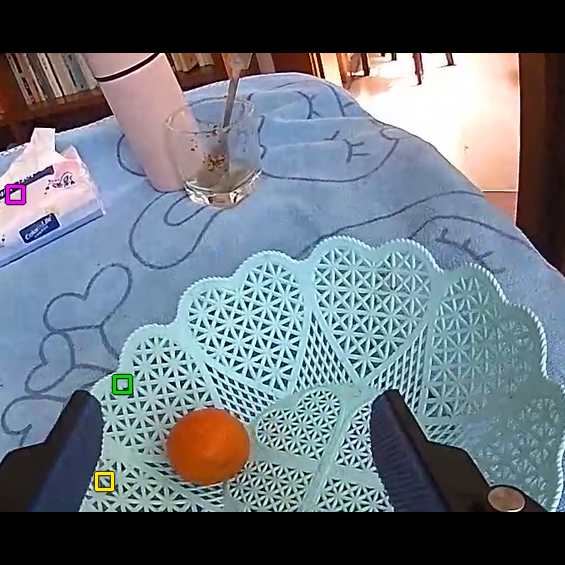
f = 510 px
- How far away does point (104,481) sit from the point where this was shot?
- about 21.5 cm
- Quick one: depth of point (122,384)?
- about 24.8 cm
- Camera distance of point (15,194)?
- about 42.6 cm
